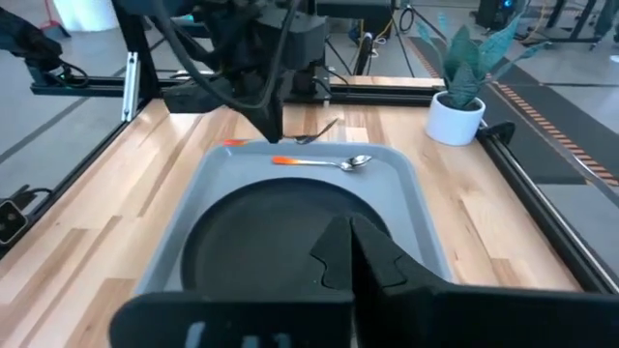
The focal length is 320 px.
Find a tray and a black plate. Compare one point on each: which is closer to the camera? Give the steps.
Tray: pixel (235, 167), depth ≈ 54.4 cm
Black plate: pixel (256, 232), depth ≈ 41.8 cm
Comparison: 41.8 < 54.4
Closer: black plate
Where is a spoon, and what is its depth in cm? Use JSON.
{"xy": [358, 160], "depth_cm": 55.8}
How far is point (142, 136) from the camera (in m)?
0.61
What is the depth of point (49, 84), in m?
0.73
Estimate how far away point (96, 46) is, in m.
3.29
